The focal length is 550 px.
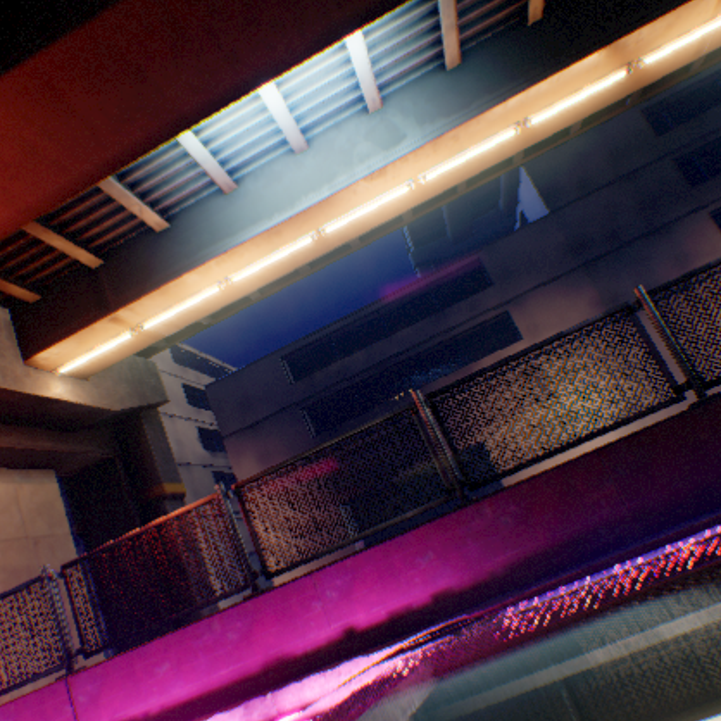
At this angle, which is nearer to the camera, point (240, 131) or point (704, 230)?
point (240, 131)

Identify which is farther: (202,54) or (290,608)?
(202,54)

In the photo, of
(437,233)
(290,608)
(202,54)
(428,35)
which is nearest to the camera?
(290,608)

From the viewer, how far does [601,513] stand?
4.98 m

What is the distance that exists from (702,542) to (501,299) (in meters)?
22.9

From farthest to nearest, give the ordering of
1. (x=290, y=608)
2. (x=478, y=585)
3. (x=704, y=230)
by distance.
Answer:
(x=704, y=230) → (x=290, y=608) → (x=478, y=585)

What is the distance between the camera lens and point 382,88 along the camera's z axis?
1189cm

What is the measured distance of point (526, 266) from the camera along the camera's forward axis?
87.7 ft

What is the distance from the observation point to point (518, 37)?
37.7 feet

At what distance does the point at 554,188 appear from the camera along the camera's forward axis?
89.5ft

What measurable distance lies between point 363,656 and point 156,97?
7645mm

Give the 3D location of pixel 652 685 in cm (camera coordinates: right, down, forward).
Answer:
(69, 77, 126)

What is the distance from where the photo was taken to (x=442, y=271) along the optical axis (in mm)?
27653

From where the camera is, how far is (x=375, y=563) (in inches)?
210

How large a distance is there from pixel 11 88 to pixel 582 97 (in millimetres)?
10488

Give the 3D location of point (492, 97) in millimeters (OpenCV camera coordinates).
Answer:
(2622, -5199, 11333)

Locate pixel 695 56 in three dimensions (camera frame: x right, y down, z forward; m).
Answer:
(7.34, -6.62, 12.57)

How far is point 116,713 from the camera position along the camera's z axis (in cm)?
558

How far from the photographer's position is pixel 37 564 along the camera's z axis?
13.4m

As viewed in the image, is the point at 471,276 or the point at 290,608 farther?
the point at 471,276

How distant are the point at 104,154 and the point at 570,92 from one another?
922 centimetres

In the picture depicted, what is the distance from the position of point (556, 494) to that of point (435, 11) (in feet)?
31.3

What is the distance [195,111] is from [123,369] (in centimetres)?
1004
